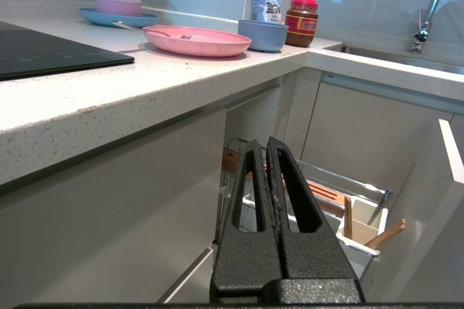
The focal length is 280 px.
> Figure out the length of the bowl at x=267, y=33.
10.7 centimetres.
